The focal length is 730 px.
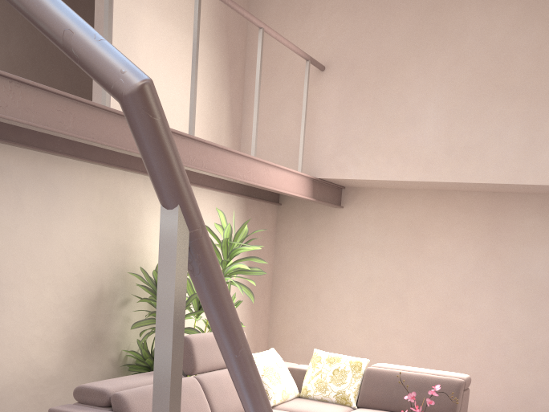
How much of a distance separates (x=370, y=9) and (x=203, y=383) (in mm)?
3766

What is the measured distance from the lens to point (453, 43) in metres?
6.48

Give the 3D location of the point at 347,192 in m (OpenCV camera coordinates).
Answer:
(0.73, -0.13, 7.50)

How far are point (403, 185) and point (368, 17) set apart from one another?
4.73 feet

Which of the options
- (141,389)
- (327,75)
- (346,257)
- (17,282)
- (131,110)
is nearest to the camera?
(131,110)

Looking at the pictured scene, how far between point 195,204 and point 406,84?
19.0 feet

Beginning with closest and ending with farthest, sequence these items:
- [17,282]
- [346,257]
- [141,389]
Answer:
[141,389] → [17,282] → [346,257]

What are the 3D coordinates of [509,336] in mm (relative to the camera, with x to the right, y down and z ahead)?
(2190, 1187, 6638)

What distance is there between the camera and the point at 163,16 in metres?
6.16

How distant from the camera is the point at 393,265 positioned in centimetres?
721

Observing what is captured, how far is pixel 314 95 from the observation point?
7003mm

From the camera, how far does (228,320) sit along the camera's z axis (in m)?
1.16

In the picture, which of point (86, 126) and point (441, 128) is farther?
point (441, 128)

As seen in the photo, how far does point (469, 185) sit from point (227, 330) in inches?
220

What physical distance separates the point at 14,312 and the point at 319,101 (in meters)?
3.51

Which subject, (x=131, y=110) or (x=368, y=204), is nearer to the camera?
(x=131, y=110)

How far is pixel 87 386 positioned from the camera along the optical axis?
4.05 meters

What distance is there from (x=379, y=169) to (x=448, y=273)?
4.02 feet

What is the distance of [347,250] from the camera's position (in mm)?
7435

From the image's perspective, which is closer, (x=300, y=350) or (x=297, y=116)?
(x=297, y=116)

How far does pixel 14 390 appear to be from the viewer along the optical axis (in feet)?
14.9

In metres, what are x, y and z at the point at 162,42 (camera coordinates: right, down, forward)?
(-0.86, -1.21, 6.15)

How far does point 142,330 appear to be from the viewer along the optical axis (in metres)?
5.74
